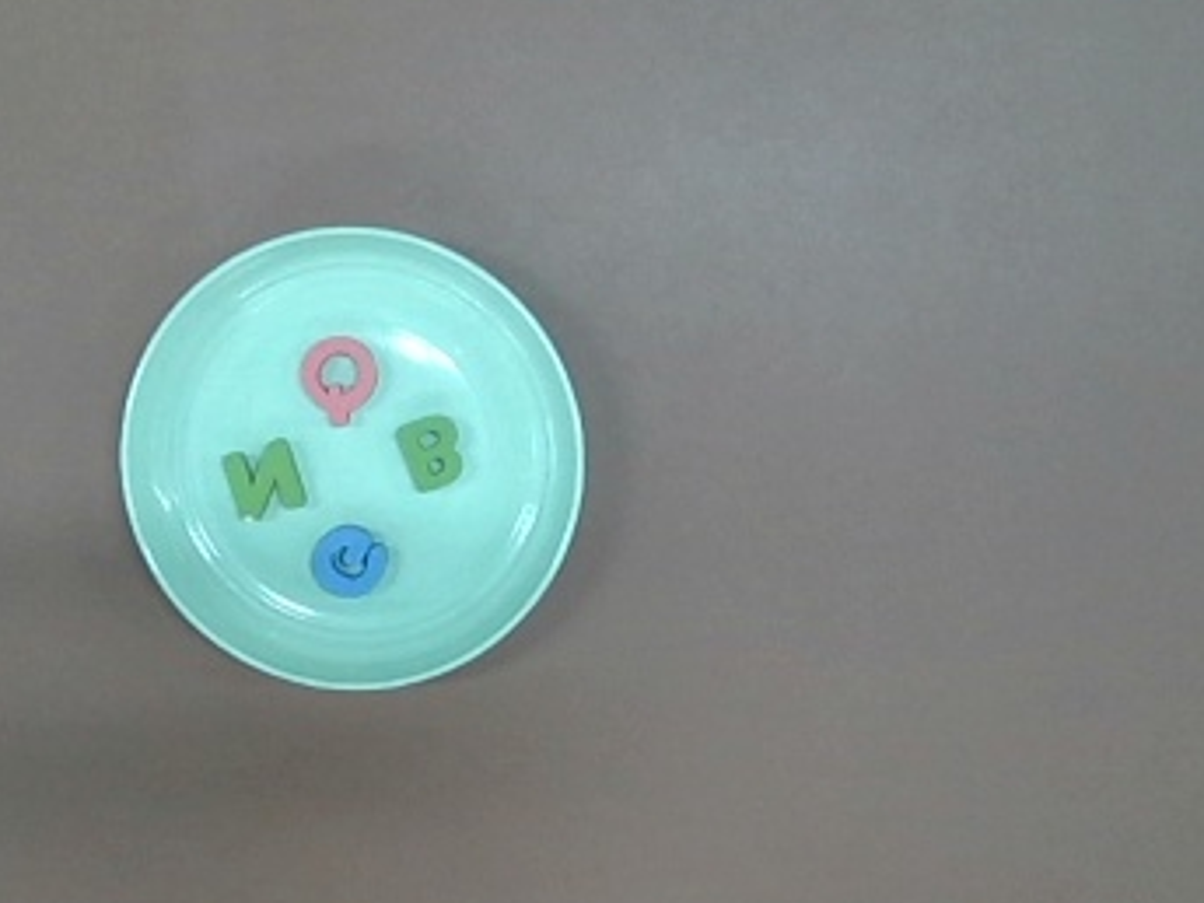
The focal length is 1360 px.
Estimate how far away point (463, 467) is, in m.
0.597
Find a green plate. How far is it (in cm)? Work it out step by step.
Pixel: (190, 397)
Edge pixels: (120, 460), (586, 460)
Apparent span = 586 - 120 = 466 px
Actual span ≈ 19.9 cm
Depth = focal length × actual span / apparent span = 1360 × 19.9 / 466 = 58.1 cm
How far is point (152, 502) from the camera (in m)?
0.587
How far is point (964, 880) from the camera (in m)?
0.627
